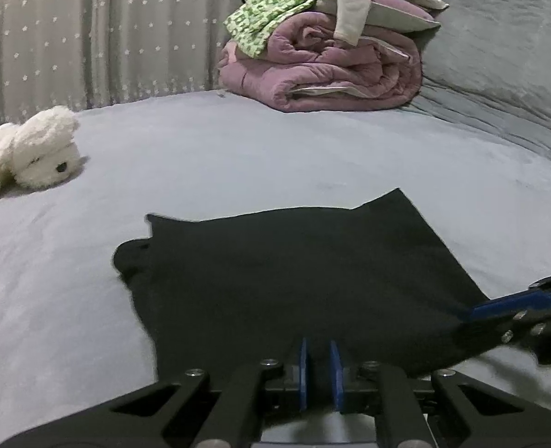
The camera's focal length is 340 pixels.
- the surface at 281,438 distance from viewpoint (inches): 5.2
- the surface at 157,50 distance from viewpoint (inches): 83.9
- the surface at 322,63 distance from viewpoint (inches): 36.3
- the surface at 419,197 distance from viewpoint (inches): 15.7
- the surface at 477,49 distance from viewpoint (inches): 31.7
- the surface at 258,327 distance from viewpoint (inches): 7.1
